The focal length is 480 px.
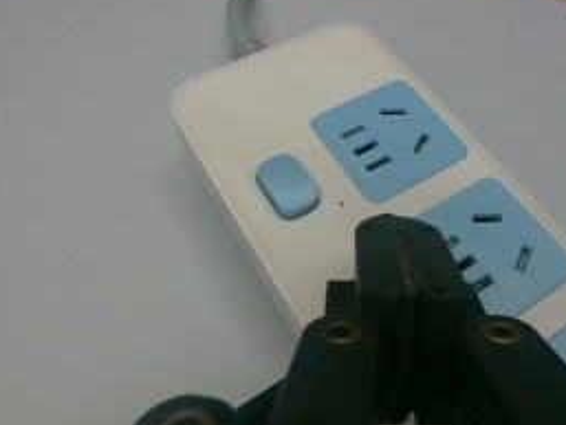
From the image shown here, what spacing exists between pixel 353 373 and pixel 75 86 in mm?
171

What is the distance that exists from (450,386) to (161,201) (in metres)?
0.117

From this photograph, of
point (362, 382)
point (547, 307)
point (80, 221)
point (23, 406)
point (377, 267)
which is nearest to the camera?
point (362, 382)

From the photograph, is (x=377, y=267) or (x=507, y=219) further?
(x=507, y=219)

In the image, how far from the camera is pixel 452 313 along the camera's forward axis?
71 millimetres

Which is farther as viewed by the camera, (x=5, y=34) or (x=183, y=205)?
(x=5, y=34)

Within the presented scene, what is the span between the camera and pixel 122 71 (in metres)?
0.197

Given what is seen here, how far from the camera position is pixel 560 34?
0.198 m

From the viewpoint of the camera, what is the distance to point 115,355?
0.449ft

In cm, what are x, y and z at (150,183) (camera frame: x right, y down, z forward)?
(-4.3, -0.9, 16.8)

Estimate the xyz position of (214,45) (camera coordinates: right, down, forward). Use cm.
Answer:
(-2.7, -6.8, 20.3)

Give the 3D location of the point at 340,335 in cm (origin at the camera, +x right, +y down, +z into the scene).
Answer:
(0.9, 1.9, 7.2)

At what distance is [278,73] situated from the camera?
149mm

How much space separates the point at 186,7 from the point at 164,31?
1.7 cm

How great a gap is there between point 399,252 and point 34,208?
0.420ft

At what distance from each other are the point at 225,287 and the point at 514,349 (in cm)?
9.6

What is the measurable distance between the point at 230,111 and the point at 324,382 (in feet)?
0.322

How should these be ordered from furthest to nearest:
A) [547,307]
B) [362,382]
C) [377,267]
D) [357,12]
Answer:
[357,12] > [547,307] > [377,267] > [362,382]

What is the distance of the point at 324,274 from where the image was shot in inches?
4.46

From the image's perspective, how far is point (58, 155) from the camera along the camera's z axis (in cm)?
17.6

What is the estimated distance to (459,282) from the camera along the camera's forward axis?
7.4cm

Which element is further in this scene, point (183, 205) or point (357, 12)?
point (357, 12)

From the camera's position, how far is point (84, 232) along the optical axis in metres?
0.159
